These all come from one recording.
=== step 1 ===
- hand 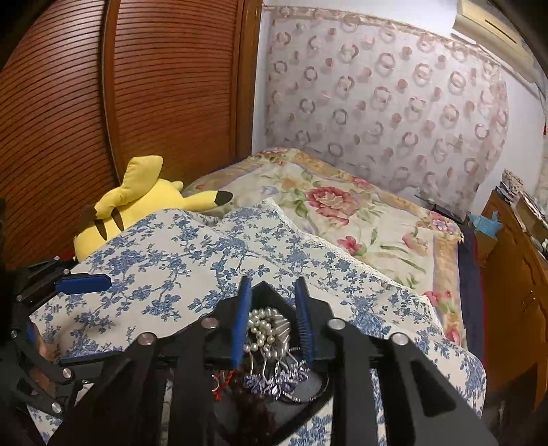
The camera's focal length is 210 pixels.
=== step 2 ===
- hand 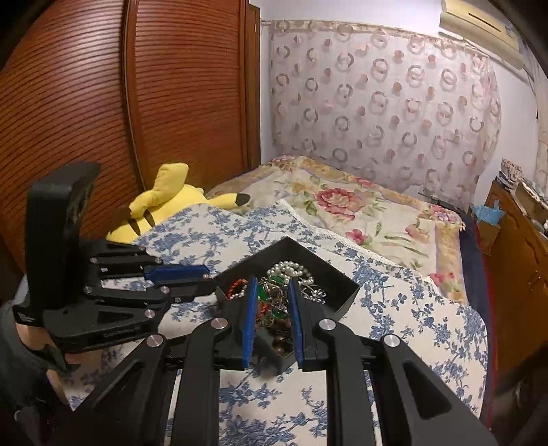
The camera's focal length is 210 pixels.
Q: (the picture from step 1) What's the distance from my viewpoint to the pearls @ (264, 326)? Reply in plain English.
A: I'd estimate 200 millimeters.
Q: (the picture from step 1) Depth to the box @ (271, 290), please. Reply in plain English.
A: It's 206 millimeters away.
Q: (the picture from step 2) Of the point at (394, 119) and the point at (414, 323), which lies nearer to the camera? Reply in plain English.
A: Closer: the point at (414, 323)
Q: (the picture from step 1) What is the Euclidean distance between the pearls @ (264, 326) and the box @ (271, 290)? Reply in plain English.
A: 39 millimeters or so.
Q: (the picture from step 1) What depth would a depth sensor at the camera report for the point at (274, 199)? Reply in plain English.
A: I'd estimate 915 millimeters.
